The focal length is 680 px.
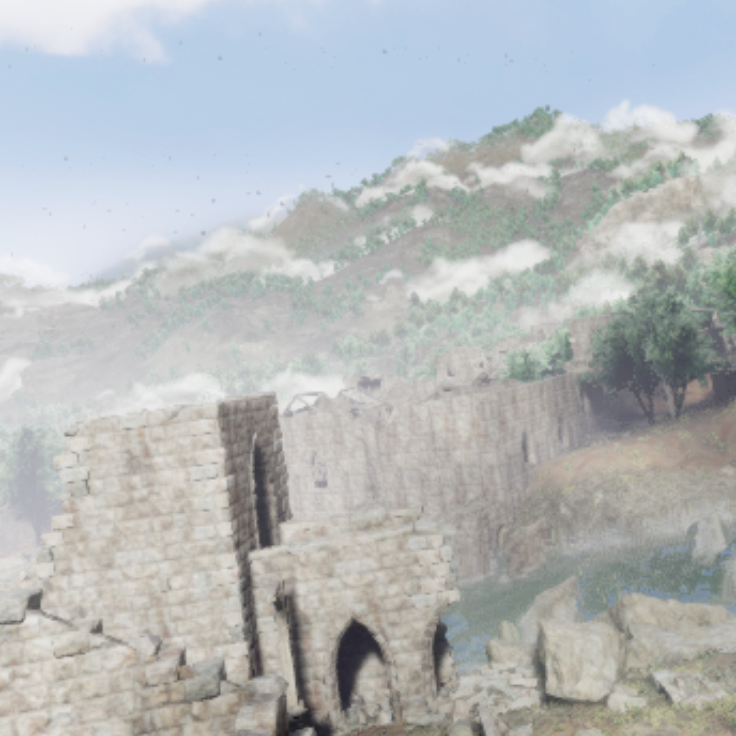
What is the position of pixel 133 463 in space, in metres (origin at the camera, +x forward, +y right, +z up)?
(20.98, -6.29, -2.64)

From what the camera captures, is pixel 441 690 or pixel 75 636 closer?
pixel 75 636

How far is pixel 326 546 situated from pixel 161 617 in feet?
15.5

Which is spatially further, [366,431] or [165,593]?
[366,431]

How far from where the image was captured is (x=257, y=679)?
641 inches

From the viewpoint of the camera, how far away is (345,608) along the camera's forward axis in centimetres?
2122

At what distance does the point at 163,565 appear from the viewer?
20.9m

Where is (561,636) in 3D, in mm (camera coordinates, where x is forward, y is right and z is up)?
(18437, 5382, -7346)

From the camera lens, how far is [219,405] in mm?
20800

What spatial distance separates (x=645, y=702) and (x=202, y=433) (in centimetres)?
1375

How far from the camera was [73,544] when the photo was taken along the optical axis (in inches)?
837

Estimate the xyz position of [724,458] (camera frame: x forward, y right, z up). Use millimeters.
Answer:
(44051, 24692, -6431)

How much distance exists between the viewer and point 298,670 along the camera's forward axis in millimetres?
21455

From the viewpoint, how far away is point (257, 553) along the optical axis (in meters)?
21.6

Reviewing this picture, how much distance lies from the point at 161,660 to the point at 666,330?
46826 mm

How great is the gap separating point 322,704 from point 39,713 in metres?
8.11

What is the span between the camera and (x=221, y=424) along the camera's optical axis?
20852 millimetres

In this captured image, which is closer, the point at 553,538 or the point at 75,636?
the point at 75,636

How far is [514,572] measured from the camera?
3940 centimetres

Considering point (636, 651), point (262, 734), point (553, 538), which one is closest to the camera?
point (262, 734)

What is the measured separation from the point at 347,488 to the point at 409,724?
33.8m

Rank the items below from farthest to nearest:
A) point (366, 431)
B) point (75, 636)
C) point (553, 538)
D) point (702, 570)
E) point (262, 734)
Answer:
point (366, 431) → point (553, 538) → point (702, 570) → point (75, 636) → point (262, 734)

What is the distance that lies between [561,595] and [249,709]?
18.7 meters
